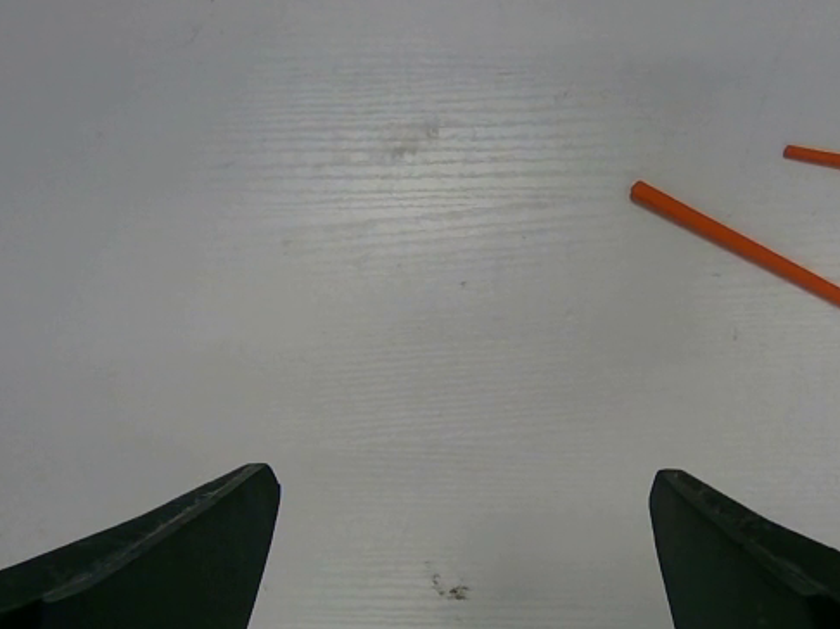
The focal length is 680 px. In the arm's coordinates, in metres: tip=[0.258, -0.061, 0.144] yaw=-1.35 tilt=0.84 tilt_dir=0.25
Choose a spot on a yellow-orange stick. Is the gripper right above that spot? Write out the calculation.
Yellow-orange stick: at (645, 194)
Spot straight below the gripper: (485, 433)
Error right in the image ≈ 0.064 m
Error up in the image ≈ 0.096 m
Image right, in the arm's axes = (cos(yaw), sin(yaw)) = (cos(-1.35), sin(-1.35)) = (0.219, -0.976)
Image up, in the arm's axes = (-sin(yaw), cos(yaw)) = (0.976, 0.219)
Move = error right * image right + error up * image up = 0.064 * (0.219, -0.976) + 0.096 * (0.976, 0.219) = (0.108, -0.041) m
Target = tip + move = (0.258, -0.061) + (0.108, -0.041) = (0.366, -0.102) m
Distance to move = sqrt(0.108^2 + (-0.041)^2) = 0.116 m
Lined up (within 0.02 m)? 0.116 >= 0.02, so no
